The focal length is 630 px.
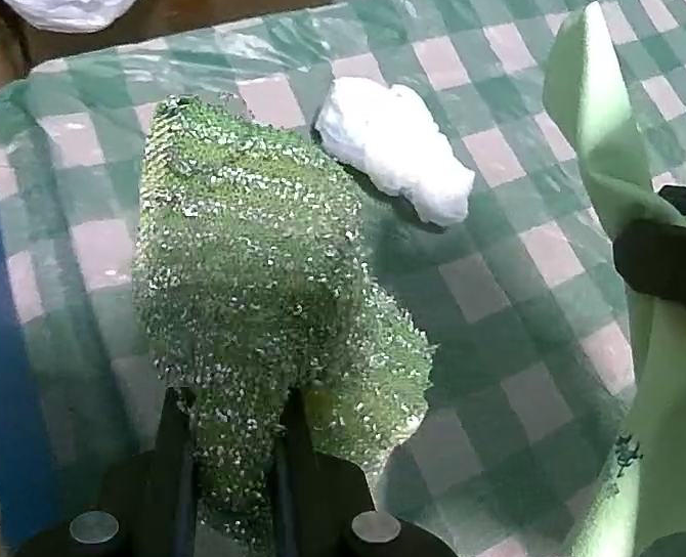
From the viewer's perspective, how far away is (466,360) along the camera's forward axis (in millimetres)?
312

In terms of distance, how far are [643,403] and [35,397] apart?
0.229 metres

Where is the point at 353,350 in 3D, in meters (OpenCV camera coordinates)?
(0.002, 0.015, 0.132)

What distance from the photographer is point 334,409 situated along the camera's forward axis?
0.422 feet

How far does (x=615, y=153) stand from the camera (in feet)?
0.483

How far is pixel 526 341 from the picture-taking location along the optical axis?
12.79 inches

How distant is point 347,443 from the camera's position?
13.2 centimetres

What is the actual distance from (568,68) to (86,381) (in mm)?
221

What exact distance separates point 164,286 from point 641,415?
10.9 cm

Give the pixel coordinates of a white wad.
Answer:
(393, 146)

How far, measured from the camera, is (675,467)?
0.130 m

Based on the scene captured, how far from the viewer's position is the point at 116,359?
0.836ft

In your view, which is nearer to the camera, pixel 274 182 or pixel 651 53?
pixel 274 182

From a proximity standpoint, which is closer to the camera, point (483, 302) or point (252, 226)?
point (252, 226)

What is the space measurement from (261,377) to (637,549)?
0.098 m

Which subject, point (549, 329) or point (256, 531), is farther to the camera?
point (549, 329)

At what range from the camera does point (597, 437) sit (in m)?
0.304

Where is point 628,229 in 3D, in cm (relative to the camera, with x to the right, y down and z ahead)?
(7.1, -1.1, 14.4)

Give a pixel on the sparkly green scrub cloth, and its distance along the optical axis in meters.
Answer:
[272,270], 0.115 meters
